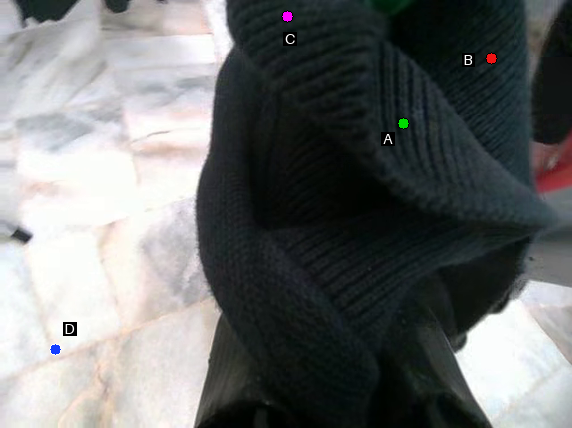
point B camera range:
6 centimetres
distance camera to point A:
7 centimetres
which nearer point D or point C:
point C
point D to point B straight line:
86 centimetres
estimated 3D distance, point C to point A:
3 centimetres
